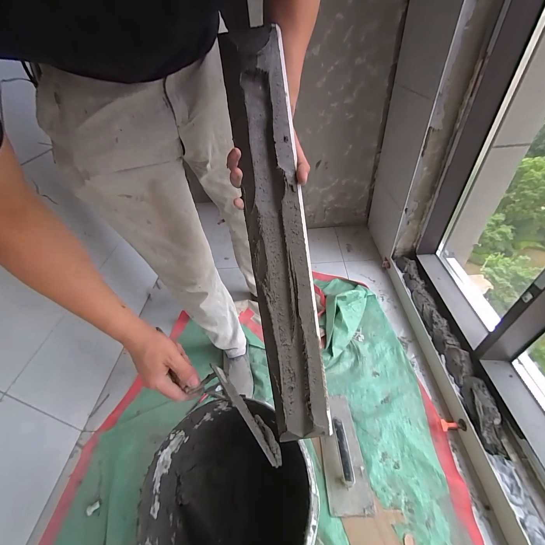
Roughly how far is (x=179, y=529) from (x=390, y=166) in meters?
1.443

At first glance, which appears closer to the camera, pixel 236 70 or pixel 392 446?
pixel 236 70

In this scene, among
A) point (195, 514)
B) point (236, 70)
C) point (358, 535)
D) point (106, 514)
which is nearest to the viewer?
point (236, 70)

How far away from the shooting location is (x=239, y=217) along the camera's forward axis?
2.594ft

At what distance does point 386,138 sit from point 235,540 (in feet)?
5.155

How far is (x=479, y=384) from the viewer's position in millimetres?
812

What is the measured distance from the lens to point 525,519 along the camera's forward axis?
0.612 metres

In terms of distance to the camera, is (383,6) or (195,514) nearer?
(195,514)

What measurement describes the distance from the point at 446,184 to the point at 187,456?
1.249 metres

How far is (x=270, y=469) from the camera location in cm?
66.5

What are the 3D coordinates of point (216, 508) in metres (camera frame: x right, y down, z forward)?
(-0.130, 0.550, 0.592)

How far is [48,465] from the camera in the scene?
773 mm

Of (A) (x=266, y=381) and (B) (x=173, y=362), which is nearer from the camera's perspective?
(B) (x=173, y=362)

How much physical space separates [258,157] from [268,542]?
812mm

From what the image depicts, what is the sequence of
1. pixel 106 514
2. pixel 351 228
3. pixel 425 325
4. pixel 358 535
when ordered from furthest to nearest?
pixel 351 228 → pixel 425 325 → pixel 106 514 → pixel 358 535

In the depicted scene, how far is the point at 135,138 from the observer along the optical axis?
487mm

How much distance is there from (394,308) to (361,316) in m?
0.193

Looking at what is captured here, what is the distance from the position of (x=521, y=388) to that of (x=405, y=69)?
48.07 inches

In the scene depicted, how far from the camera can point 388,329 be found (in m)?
1.059

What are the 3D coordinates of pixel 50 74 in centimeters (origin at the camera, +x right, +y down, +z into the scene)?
(-36.6, -32.7, 42.0)

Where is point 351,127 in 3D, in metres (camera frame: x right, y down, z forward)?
(0.392, -0.720, 1.259)

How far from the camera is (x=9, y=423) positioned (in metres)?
0.671

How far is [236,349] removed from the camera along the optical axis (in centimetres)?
93.9
